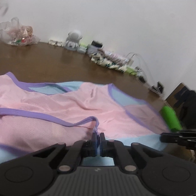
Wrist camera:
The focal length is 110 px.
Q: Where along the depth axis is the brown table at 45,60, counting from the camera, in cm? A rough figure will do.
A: Around 38 centimeters
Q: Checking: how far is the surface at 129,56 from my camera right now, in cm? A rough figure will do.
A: Around 83 centimeters
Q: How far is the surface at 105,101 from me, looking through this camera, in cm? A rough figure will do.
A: Around 30 centimeters
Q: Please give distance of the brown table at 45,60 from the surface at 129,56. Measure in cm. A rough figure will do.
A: Around 66 centimeters
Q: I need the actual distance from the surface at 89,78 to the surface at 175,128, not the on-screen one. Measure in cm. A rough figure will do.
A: Around 37 centimeters
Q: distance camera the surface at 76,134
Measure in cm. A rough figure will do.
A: Around 18 centimeters
